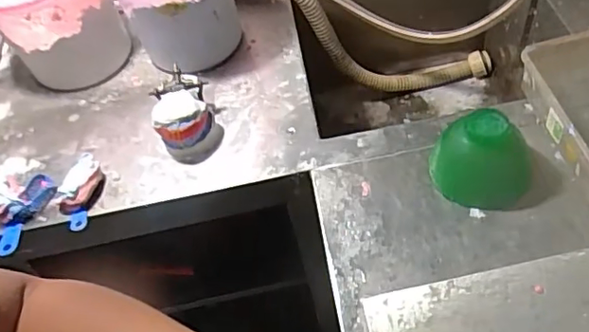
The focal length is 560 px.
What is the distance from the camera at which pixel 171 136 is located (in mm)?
721

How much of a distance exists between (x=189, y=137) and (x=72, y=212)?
16.4 cm

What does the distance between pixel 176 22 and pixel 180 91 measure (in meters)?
0.093

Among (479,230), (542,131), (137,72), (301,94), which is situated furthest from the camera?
(137,72)

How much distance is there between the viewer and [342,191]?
2.233 feet

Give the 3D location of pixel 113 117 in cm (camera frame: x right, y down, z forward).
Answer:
(-25.1, -7.0, 82.3)

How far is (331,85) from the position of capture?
118.1cm

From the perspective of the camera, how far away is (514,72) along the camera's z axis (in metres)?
1.110

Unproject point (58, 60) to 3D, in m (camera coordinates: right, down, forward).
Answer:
(-0.343, -0.156, 0.865)

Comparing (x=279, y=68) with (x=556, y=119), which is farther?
(x=279, y=68)

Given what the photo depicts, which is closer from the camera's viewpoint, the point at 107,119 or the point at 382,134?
the point at 382,134

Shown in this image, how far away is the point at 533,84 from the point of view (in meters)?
0.692

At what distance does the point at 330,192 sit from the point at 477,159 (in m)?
0.180

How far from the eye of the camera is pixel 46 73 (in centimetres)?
87.0

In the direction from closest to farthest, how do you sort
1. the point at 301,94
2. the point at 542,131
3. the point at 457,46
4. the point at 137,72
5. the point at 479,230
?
1. the point at 479,230
2. the point at 542,131
3. the point at 301,94
4. the point at 137,72
5. the point at 457,46

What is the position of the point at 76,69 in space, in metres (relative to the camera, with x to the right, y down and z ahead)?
(-0.317, -0.142, 0.863)

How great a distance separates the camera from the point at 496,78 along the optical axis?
3.698 feet

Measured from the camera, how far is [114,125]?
81.0cm

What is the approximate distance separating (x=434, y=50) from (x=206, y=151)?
0.620 meters

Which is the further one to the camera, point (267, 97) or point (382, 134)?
point (267, 97)

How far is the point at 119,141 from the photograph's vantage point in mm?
790

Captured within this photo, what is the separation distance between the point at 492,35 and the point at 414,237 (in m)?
0.650

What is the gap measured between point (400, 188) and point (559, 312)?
22.4 cm
